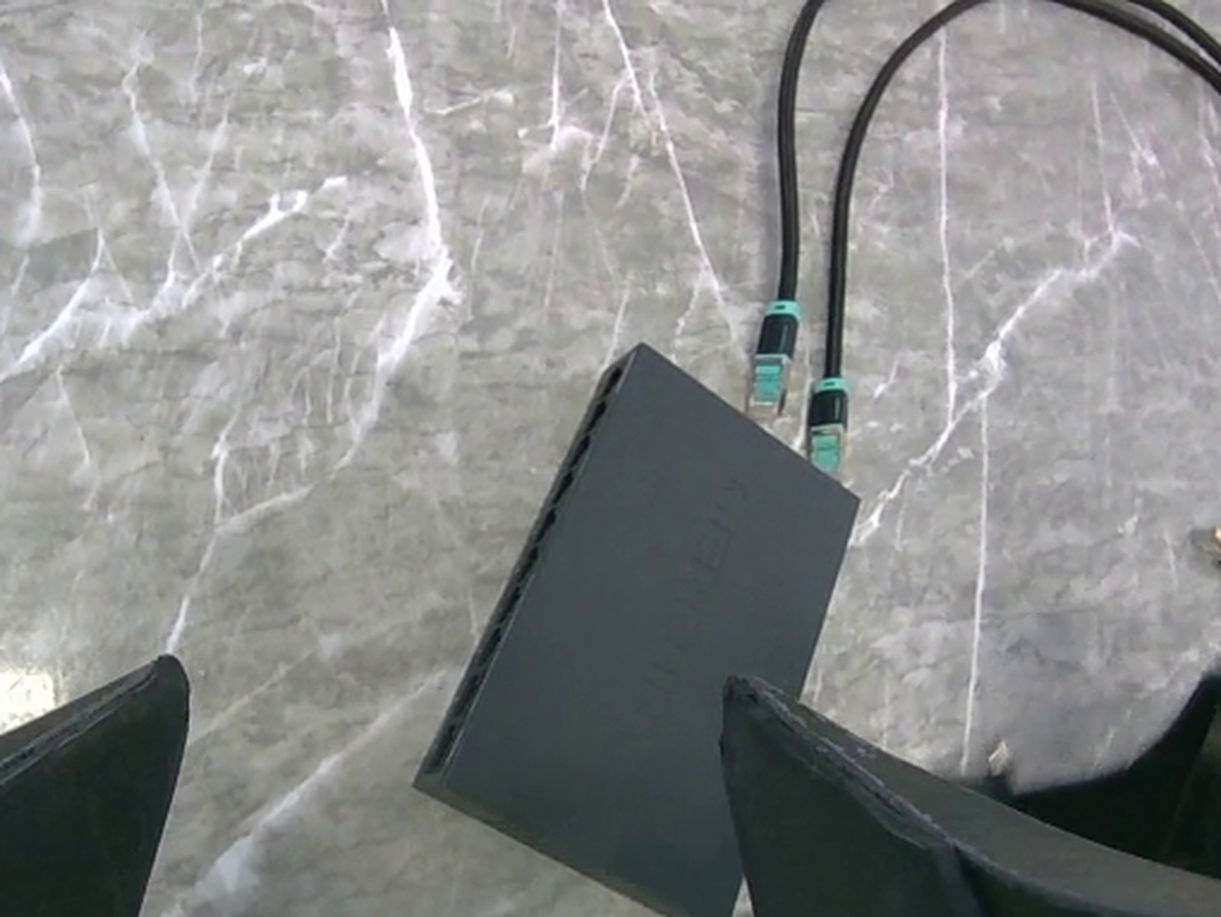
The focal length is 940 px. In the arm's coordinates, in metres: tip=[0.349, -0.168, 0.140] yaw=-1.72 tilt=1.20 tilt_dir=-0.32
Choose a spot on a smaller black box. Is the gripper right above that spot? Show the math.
Smaller black box: pixel (678, 563)
Spot straight below the gripper: (283, 757)
Gap right in the picture ≈ 0.113 m
Gap up in the picture ≈ 0.063 m
Picture right, in the arm's axes = (cos(yaw), sin(yaw)) = (cos(-1.72), sin(-1.72)) = (-0.149, -0.989)
Picture up, in the arm's axes = (-sin(yaw), cos(yaw)) = (0.989, -0.149)
Move = gap right * picture right + gap up * picture up = 0.113 * (-0.149, -0.989) + 0.063 * (0.989, -0.149) = (0.045, -0.121) m
Goal = tip + move = (0.349, -0.168) + (0.045, -0.121) = (0.394, -0.289) m
Distance to move = sqrt(0.045^2 + (-0.121)^2) = 0.129 m
Lined up (within 0.02 m)? 0.129 >= 0.02, so no
